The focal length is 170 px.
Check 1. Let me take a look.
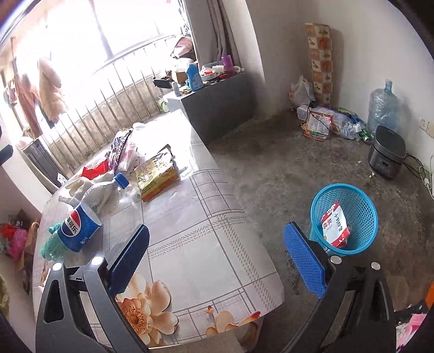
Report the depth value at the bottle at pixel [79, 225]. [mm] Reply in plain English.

The depth is 209 mm.

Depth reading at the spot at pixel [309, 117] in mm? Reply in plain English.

About 1026 mm.

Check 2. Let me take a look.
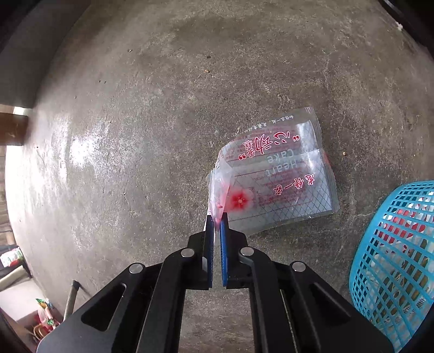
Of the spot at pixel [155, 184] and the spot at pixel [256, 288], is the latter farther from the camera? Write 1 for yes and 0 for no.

0

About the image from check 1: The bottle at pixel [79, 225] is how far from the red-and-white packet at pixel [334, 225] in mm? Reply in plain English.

Somewhere around 719 mm.

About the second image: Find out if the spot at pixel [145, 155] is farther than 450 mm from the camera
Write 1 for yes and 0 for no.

0

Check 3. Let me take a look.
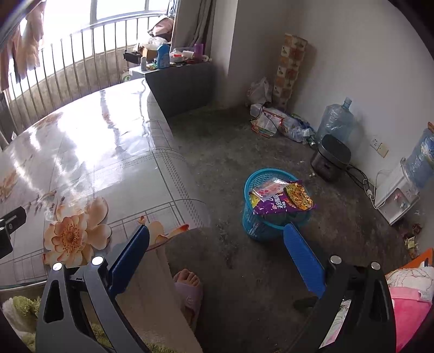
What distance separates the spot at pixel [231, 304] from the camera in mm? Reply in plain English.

Close to 480 mm.

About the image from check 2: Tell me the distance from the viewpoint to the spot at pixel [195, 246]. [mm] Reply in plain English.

About 89 mm.

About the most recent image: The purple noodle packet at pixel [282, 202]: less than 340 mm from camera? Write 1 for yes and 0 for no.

0

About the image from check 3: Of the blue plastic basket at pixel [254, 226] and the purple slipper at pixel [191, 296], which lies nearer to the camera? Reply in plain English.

The purple slipper, I think.

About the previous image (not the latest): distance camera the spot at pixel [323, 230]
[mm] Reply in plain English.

Maybe 174 mm.

